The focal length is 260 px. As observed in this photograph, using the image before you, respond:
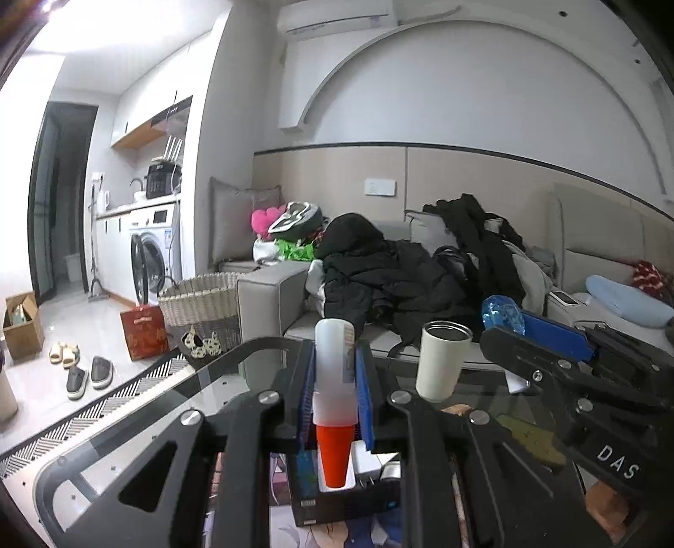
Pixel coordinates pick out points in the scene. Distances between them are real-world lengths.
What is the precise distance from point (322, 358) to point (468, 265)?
2.871 feet

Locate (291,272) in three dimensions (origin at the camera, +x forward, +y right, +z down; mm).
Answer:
(975, -162, -31)

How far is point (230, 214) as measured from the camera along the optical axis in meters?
1.348

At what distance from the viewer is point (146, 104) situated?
1.479 meters

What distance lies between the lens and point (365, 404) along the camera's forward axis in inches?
3.09

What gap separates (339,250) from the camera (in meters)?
1.152

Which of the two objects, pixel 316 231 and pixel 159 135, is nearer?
pixel 316 231

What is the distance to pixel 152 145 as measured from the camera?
200.5cm

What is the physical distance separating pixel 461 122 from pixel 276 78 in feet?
4.476

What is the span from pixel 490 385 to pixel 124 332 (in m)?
1.552

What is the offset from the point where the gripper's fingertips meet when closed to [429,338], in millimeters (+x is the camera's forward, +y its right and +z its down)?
(252, 150, 56)

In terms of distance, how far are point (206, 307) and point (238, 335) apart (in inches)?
8.00

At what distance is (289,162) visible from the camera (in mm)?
1572

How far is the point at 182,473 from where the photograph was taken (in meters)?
0.042

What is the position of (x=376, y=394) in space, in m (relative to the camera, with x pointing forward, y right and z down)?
(0.080, 0.014, 0.038)

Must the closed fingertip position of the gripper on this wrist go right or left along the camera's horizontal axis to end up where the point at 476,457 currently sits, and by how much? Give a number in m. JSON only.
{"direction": "right", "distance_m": 0.038}

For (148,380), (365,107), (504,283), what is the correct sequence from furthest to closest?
1. (365,107)
2. (148,380)
3. (504,283)

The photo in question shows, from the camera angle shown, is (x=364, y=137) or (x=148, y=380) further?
(x=364, y=137)

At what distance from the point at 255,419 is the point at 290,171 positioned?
67.44 inches

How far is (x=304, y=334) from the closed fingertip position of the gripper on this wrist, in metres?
0.757

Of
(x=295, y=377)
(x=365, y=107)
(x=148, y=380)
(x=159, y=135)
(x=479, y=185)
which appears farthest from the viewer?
(x=159, y=135)

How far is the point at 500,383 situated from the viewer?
0.439 metres

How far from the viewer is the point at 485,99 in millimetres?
1100

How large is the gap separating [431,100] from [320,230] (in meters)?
1.079

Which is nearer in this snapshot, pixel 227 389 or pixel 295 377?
pixel 295 377

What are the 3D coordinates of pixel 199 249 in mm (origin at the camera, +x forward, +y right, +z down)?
(1300, -755, -177)

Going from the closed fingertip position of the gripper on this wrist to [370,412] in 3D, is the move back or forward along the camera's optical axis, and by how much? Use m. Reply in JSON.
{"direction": "back", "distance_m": 0.057}
